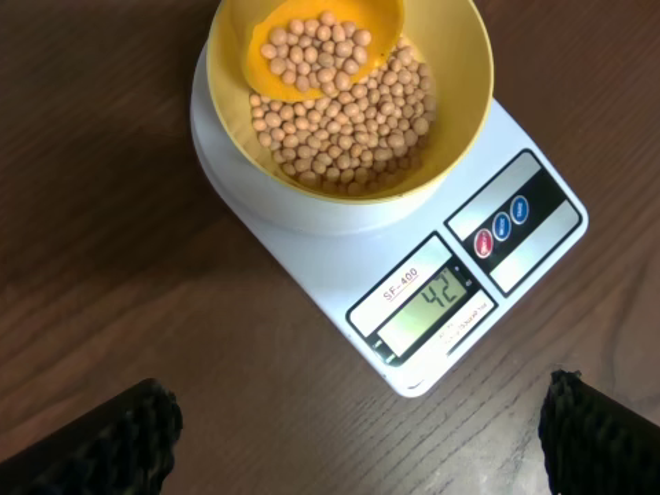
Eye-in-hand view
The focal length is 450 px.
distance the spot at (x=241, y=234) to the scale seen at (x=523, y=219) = 16 centimeters
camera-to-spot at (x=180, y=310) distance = 25 centimeters
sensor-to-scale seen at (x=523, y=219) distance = 25 centimeters
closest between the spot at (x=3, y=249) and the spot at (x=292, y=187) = the spot at (x=292, y=187)
